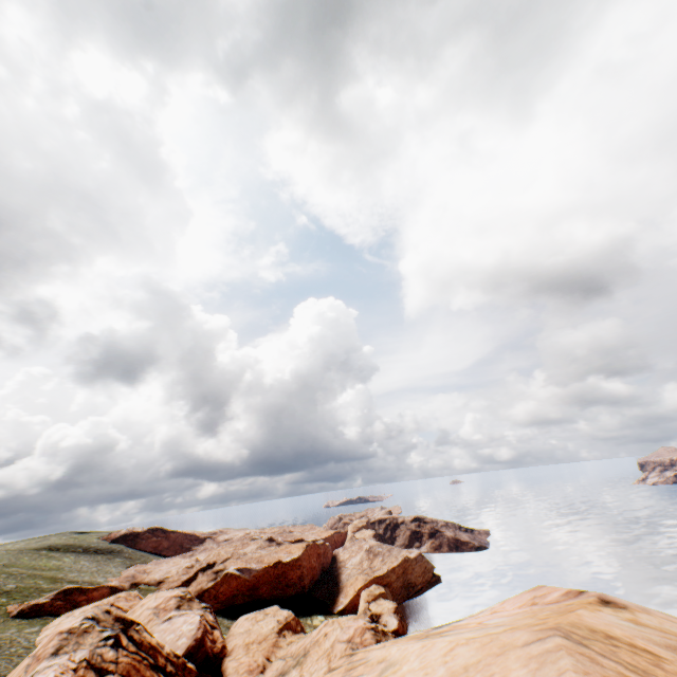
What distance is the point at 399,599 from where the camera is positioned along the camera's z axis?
67.3m

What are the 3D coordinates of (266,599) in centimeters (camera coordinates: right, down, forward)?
(-1391, 5007, 6500)

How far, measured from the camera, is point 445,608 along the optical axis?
62781mm

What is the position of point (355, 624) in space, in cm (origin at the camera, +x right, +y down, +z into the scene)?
(203, 3320, 3928)

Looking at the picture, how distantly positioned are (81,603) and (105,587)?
366 centimetres

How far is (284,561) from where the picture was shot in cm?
6744

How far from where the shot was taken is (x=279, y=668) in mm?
37312

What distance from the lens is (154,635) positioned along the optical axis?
38969 millimetres

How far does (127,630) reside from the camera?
31062 mm

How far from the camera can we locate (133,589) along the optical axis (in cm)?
6034

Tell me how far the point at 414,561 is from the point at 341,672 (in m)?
79.3

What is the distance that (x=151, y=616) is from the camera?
42.3m

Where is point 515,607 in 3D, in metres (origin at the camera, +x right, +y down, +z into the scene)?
(3.87, 5.89, 7.40)

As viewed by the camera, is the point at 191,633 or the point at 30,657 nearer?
the point at 30,657

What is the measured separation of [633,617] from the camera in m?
4.79

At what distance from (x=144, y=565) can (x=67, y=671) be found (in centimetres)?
5750

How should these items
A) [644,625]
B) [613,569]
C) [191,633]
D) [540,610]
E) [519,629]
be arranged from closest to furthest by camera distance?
[519,629], [644,625], [540,610], [191,633], [613,569]

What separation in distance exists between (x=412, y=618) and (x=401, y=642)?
71.7 meters

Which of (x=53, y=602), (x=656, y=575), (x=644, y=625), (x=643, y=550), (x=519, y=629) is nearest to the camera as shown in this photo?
(x=519, y=629)

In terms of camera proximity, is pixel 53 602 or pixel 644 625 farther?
pixel 53 602

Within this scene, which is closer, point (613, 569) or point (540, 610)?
point (540, 610)

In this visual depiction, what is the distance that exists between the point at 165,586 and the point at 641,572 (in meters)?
92.1

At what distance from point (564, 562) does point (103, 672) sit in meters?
91.6
